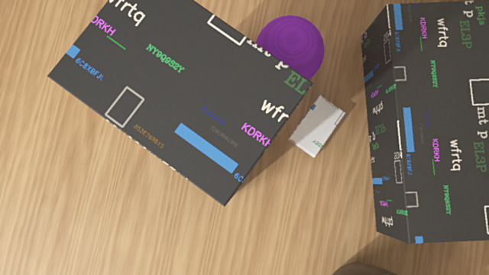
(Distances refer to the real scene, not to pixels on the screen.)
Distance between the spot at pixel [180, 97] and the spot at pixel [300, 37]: 0.175 m
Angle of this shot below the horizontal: 83 degrees
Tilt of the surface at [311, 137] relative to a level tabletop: 0 degrees
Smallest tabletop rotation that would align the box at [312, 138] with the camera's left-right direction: 54 degrees
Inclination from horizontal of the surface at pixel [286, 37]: 11 degrees
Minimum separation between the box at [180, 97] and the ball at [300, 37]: 0.032 m
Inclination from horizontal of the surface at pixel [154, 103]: 0 degrees
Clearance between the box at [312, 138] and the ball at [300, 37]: 0.022 m
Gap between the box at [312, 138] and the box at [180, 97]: 0.011 m
